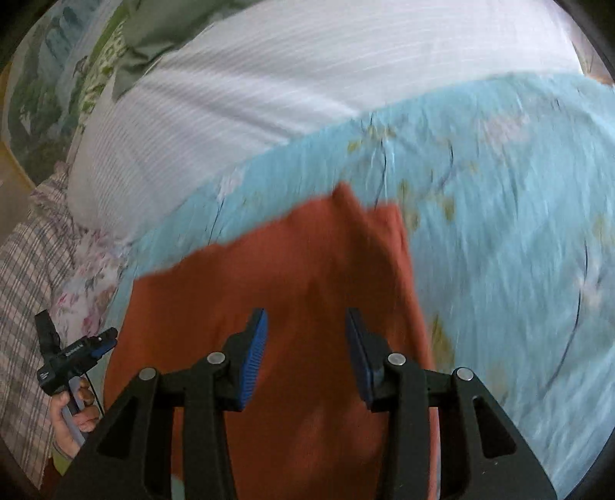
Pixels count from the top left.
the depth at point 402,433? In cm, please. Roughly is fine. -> 5
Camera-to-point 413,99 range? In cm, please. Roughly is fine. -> 25
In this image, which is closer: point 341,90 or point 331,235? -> point 331,235
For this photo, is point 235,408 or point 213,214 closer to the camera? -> point 235,408
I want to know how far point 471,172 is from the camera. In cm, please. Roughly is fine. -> 15
